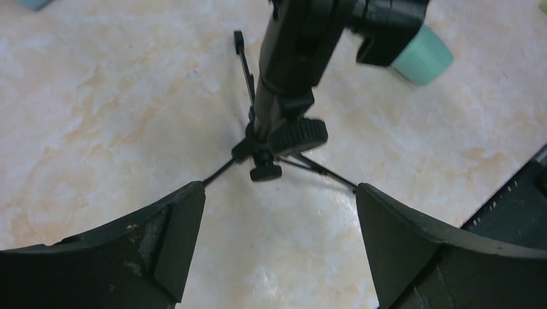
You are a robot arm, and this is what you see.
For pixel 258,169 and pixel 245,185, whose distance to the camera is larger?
Pixel 245,185.

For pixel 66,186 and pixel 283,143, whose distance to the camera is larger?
Pixel 66,186.

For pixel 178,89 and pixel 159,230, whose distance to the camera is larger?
Pixel 178,89.

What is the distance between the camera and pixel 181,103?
0.247 metres.

